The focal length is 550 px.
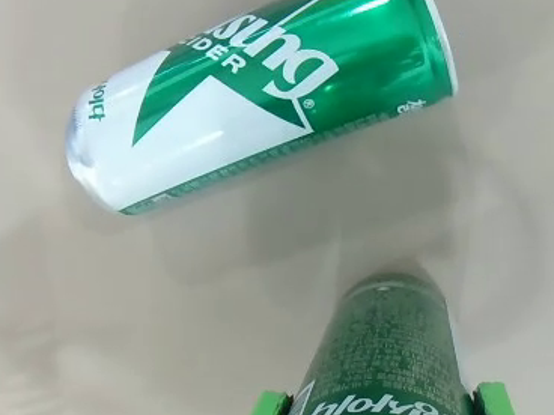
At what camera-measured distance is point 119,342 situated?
0.250 meters

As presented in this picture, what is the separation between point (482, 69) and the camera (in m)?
0.196

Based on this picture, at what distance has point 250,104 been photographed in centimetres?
17.0

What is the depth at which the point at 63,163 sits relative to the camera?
242 millimetres

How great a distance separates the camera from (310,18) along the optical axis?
16.2 centimetres

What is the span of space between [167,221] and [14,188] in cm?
8.7

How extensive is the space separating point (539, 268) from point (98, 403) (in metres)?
0.221

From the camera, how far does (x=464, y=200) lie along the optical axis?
0.205 m

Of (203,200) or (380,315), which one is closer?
(380,315)

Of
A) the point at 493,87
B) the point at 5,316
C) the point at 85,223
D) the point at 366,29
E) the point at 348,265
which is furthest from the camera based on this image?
the point at 5,316

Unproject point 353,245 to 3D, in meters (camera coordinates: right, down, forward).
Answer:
(0.030, 0.015, 0.217)

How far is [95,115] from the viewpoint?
0.184 m

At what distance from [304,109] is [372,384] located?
90mm

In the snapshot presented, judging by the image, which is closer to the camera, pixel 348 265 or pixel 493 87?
pixel 493 87

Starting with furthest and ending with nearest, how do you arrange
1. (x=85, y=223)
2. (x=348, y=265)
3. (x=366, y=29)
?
(x=85, y=223) → (x=348, y=265) → (x=366, y=29)

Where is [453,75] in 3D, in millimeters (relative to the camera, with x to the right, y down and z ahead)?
(54, -42, 162)

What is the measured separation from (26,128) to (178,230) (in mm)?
94

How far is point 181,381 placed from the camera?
0.245 meters

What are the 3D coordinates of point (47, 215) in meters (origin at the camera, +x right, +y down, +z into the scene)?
(-0.111, 0.002, 0.249)

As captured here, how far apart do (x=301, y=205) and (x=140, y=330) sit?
9.7cm

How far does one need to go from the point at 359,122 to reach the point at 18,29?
0.582 feet

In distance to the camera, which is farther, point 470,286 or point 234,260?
point 234,260

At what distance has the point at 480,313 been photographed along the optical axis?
8.22 inches
